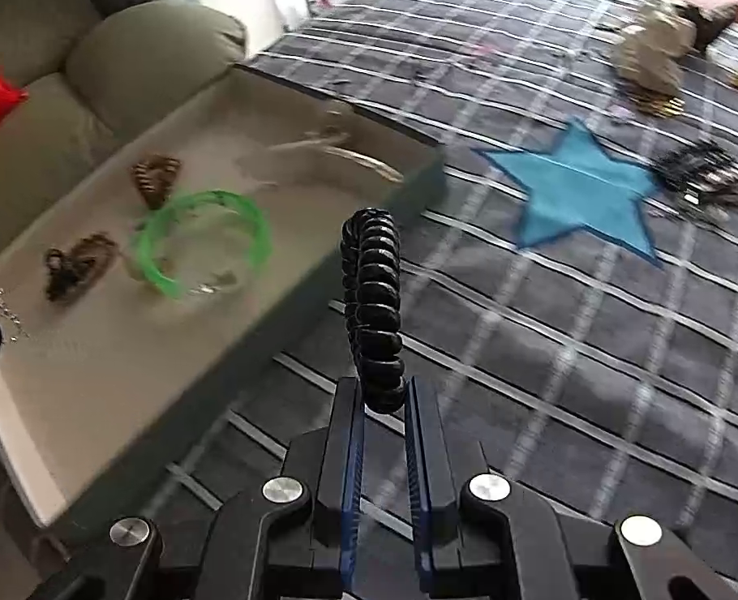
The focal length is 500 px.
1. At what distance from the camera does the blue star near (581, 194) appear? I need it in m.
0.283 m.
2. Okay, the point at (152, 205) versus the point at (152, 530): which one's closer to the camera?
The point at (152, 530).
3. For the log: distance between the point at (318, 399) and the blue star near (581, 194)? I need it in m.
0.197 m.
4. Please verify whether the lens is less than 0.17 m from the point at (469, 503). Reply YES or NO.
YES.
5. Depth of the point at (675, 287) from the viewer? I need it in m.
0.237 m.
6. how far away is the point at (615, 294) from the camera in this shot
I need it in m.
0.242 m.
